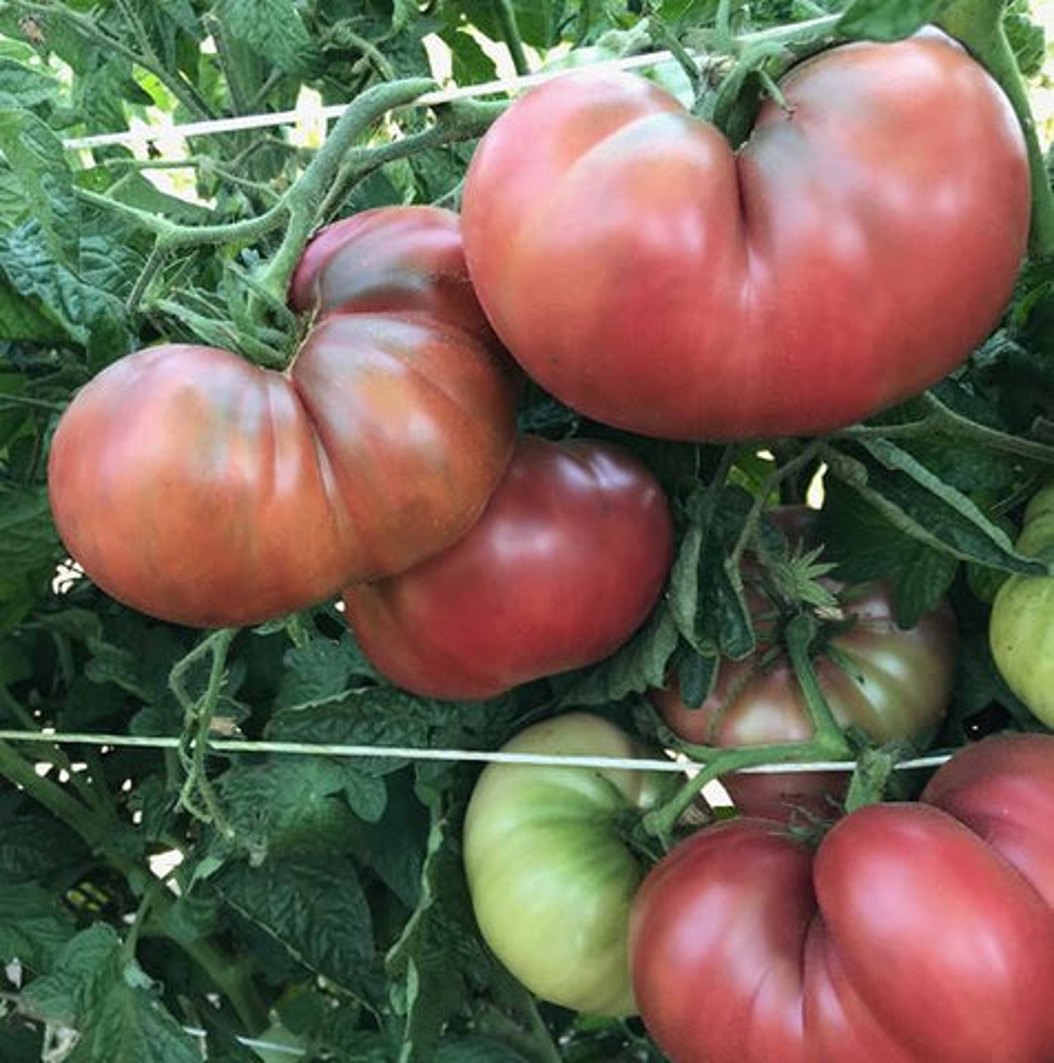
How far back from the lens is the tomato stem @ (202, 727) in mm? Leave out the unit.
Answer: 566
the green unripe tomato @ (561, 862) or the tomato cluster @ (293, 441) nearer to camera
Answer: tomato cluster
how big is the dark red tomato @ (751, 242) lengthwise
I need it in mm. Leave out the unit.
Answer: 109
